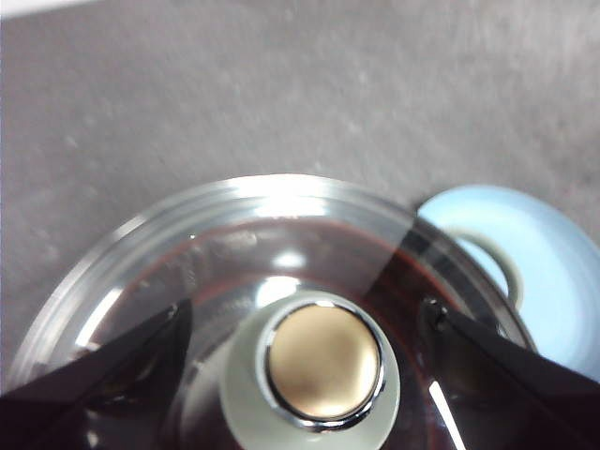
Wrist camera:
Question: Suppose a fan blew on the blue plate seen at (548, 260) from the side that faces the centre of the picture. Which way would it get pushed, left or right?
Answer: right

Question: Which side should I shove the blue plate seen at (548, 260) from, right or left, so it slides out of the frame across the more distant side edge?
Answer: right

